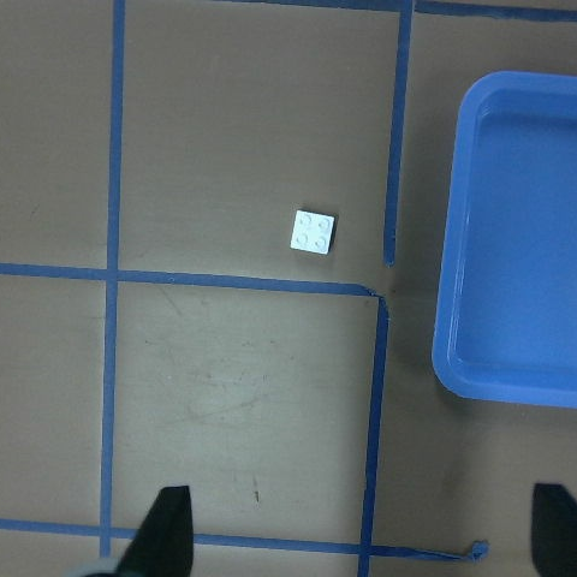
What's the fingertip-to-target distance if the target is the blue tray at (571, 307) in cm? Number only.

38.7

